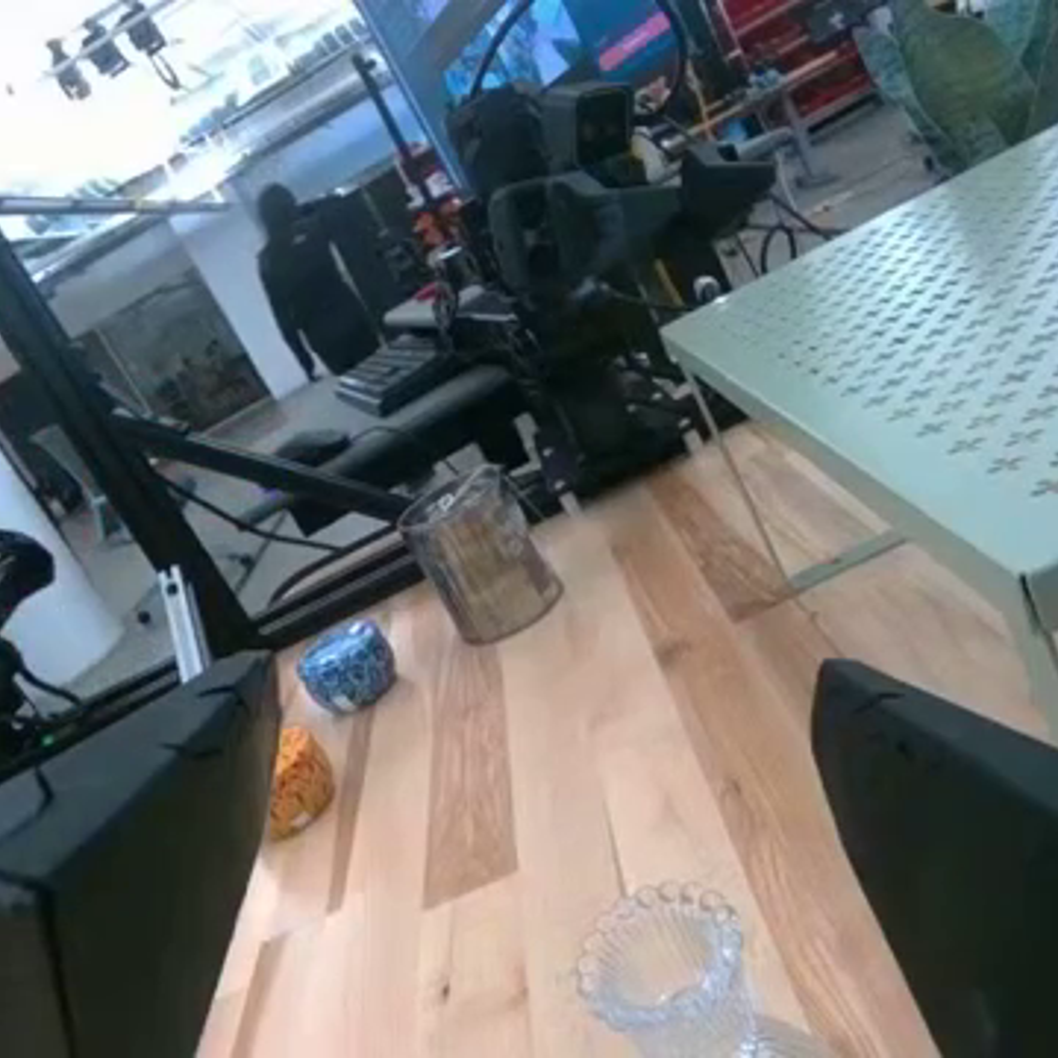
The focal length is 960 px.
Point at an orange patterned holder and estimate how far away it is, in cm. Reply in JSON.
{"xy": [304, 777], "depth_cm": 53.2}
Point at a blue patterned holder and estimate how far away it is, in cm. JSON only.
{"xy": [345, 671], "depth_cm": 62.6}
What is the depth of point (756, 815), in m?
0.37
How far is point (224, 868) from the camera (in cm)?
8.9
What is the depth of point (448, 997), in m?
0.36
